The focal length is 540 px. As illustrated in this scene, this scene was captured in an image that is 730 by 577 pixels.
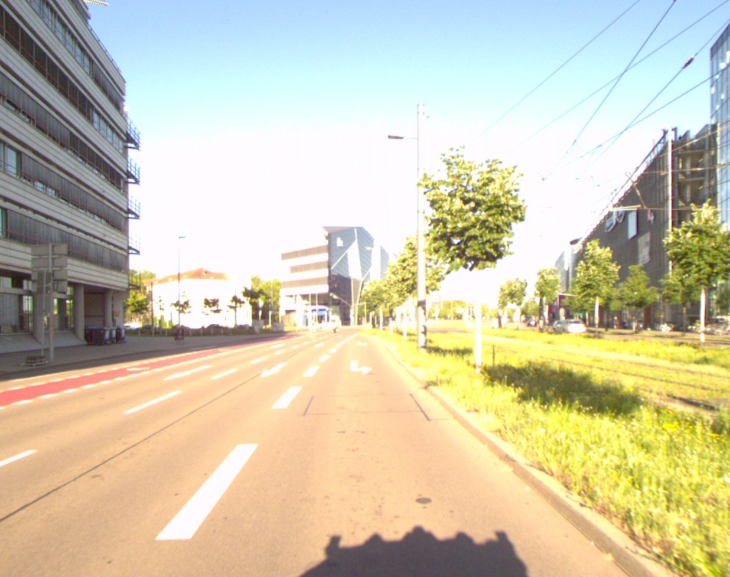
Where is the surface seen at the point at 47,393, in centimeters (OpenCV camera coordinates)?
(-854, 281, 1389)

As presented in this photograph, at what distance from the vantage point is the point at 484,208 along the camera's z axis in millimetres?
12359

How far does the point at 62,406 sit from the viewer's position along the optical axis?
1153 centimetres

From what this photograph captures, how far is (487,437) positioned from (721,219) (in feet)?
74.3

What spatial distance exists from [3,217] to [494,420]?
27008 millimetres

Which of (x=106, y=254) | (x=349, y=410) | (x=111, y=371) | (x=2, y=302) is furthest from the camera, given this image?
(x=106, y=254)

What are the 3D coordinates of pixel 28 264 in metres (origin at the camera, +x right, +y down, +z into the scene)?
(-17.71, -1.24, 27.72)

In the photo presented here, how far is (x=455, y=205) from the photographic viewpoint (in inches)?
493

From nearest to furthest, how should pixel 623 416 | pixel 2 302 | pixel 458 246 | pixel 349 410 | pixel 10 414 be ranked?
1. pixel 623 416
2. pixel 349 410
3. pixel 10 414
4. pixel 458 246
5. pixel 2 302

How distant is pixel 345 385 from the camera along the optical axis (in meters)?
13.6

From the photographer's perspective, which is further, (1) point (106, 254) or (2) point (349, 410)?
(1) point (106, 254)

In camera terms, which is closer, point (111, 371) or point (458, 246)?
point (458, 246)

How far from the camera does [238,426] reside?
8.53 meters

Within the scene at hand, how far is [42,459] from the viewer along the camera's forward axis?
6735 mm

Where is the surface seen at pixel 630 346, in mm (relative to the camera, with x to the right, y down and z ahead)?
(13355, 3010, 27608)

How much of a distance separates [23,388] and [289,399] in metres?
9.11

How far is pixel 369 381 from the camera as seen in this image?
563 inches

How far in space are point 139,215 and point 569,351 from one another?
130ft

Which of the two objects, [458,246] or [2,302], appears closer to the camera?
[458,246]

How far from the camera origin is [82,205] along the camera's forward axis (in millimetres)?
35180

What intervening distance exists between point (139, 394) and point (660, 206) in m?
71.7

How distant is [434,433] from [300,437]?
6.31 feet

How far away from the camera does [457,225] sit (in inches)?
486
